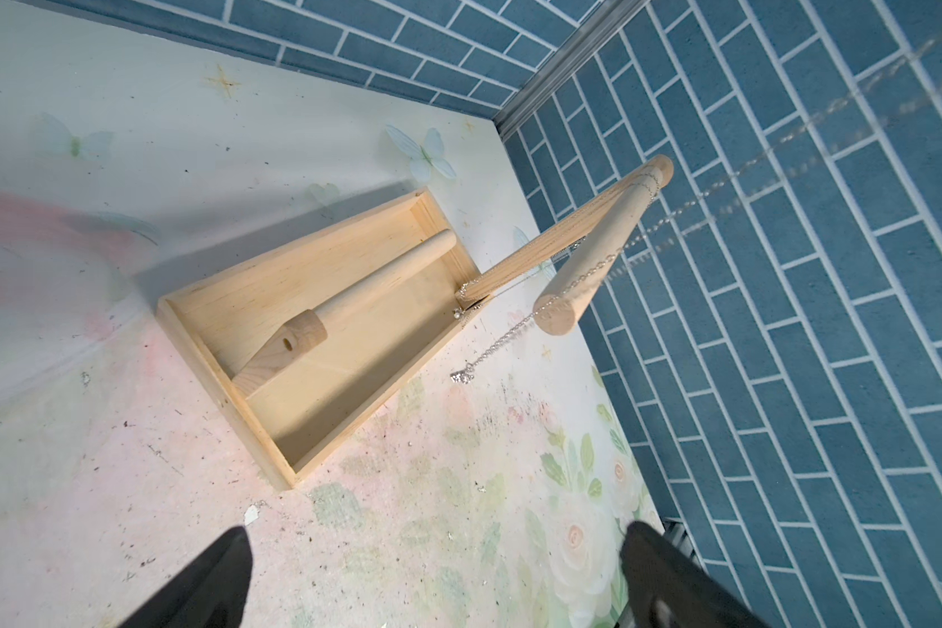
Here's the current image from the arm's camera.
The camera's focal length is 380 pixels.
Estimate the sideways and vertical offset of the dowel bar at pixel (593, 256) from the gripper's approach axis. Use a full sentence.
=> In the tool frame, pointing the fingers straight at the dowel bar at pixel (593, 256) calls for a shift of 7.2 cm to the right and 3.2 cm up.
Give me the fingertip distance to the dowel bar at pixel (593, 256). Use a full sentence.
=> The dowel bar at pixel (593, 256) sits 13.0 cm from the gripper's fingertips.
